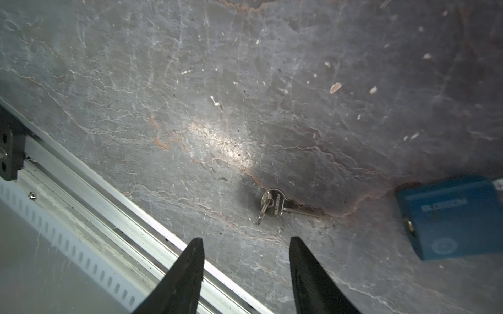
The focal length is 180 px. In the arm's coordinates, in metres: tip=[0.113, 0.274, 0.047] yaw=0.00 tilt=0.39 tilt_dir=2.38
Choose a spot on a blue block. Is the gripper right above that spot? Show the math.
Blue block: pixel (453, 211)
Going straight down, the gripper lands at: (259, 213)
Offset right in the picture ≈ 0.098 m
Offset up in the picture ≈ 0.025 m
Picture right, in the arm's axes = (cos(yaw), sin(yaw)) = (cos(0.00), sin(0.00)) = (1.000, 0.000)
Picture up, in the arm's axes = (-sin(yaw), cos(yaw)) = (0.000, 1.000)
Move = offset right × picture right + offset up × picture up = 0.098 × (1.000, 0.000) + 0.025 × (0.000, 1.000) = (0.098, 0.025) m
Goal = tip + move = (0.113, 0.274) + (0.098, 0.025) = (0.211, 0.299) m
Distance to move = √(0.098² + 0.025²) = 0.101 m
Lined up (within 0.02 m)? 0.101 ≥ 0.02, so no
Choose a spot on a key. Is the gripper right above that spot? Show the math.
Key: pixel (276, 204)
Going straight down, the gripper lands at: (259, 213)
Offset right in the picture ≈ 0.012 m
Offset up in the picture ≈ 0.009 m
Picture right, in the arm's axes = (cos(yaw), sin(yaw)) = (cos(0.00), sin(0.00)) = (1.000, 0.000)
Picture up, in the arm's axes = (-sin(yaw), cos(yaw)) = (0.000, 1.000)
Move = offset right × picture right + offset up × picture up = 0.012 × (1.000, 0.000) + 0.009 × (0.000, 1.000) = (0.012, 0.009) m
Goal = tip + move = (0.113, 0.274) + (0.012, 0.009) = (0.125, 0.283) m
Distance to move = √(0.012² + 0.009²) = 0.015 m
Lined up (within 0.02 m)? 0.015 < 0.02, so yes
